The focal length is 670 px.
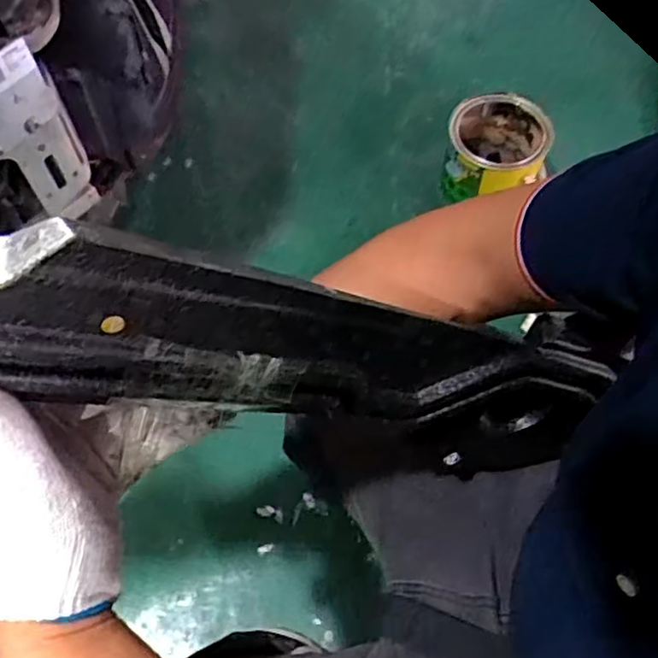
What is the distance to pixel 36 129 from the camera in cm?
72.0

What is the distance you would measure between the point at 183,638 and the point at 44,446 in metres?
0.65

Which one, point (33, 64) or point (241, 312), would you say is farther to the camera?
point (33, 64)

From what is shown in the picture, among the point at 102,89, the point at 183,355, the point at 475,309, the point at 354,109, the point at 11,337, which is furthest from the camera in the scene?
the point at 354,109

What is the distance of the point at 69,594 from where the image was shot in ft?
1.04

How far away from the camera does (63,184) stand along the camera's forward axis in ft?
2.62

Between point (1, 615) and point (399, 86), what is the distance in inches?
44.72

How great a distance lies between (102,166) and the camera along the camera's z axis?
0.92 metres

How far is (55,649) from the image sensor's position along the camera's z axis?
1.017ft

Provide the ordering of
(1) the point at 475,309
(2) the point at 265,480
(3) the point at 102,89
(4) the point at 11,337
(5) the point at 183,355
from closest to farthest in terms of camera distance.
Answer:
1. (4) the point at 11,337
2. (5) the point at 183,355
3. (1) the point at 475,309
4. (3) the point at 102,89
5. (2) the point at 265,480

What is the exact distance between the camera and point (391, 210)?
127.7 centimetres

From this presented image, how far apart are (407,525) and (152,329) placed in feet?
1.07

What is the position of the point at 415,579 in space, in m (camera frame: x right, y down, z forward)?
(0.069, 0.199, 0.532)

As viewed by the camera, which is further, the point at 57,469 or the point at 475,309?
the point at 475,309

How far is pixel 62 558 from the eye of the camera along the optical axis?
0.32 metres

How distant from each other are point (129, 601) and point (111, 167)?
0.58 metres

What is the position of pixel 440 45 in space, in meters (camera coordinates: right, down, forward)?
(0.215, -0.546, 1.295)

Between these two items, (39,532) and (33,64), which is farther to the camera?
(33,64)

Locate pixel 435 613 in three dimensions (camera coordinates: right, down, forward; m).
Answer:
(0.080, 0.214, 0.506)

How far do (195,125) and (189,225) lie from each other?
227mm

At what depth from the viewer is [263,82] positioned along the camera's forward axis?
1.32 m

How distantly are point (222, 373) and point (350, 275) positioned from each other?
0.17 m

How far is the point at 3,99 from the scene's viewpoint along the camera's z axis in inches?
26.47
